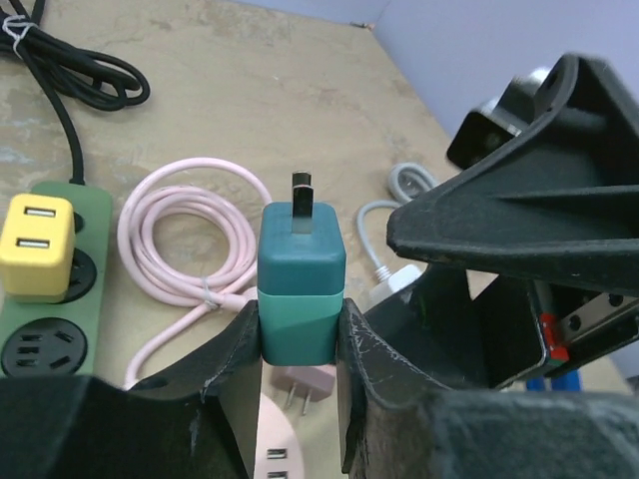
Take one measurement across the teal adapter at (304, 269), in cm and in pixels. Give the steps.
True size ≈ 2.5 cm
Endpoints: (258, 269), (344, 269)
Size in pixels = 344 - 258 = 86 px
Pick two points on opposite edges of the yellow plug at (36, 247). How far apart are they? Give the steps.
True size ≈ 5.6 cm
Endpoints: (34, 302), (39, 195)
Size in pixels = sqrt((39 - 34)^2 + (302 - 195)^2) = 107 px
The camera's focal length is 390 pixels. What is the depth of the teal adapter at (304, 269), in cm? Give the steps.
Depth = focal length * true size / size in pixels = 390 * 2.5 / 86 = 11.3 cm
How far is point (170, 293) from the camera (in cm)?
26.5
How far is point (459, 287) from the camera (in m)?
0.206
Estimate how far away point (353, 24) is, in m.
0.700
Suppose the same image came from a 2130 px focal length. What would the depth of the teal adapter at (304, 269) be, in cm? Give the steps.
Depth = focal length * true size / size in pixels = 2130 * 2.5 / 86 = 61.9 cm
